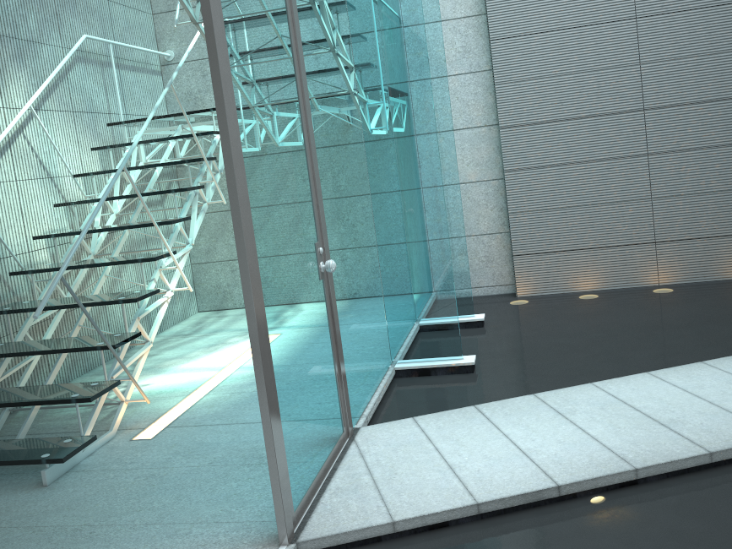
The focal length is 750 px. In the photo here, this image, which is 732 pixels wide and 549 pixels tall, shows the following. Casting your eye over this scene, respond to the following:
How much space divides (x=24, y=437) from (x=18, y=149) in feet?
5.67

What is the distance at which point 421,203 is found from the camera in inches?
150

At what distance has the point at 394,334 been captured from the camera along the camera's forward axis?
3958mm

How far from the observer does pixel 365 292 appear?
3.54 metres

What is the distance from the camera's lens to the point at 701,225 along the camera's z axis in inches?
203

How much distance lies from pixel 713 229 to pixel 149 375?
3.85m

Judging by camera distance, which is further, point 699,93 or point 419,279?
point 699,93

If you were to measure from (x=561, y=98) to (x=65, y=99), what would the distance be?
330 cm

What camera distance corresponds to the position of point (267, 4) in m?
2.51

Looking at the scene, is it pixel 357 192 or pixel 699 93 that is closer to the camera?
pixel 357 192

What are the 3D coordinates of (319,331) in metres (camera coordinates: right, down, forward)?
(-0.17, 0.21, 2.78)

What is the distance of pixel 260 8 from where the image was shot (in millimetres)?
2438

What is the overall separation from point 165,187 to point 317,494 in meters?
3.85

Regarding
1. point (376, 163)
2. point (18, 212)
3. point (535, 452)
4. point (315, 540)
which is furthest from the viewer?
point (18, 212)

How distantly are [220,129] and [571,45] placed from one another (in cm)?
375

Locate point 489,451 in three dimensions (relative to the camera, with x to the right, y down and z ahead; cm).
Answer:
(44, 64, 273)

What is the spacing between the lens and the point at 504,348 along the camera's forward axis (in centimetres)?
423

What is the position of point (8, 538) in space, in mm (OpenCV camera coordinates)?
(-1190, 875, 2553)

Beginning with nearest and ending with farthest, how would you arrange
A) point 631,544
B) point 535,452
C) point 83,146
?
1. point 631,544
2. point 535,452
3. point 83,146

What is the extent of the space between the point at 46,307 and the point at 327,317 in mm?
1567

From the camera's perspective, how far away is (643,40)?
5013 millimetres

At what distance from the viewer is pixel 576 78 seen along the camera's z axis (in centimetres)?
515

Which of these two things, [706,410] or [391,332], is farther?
[391,332]
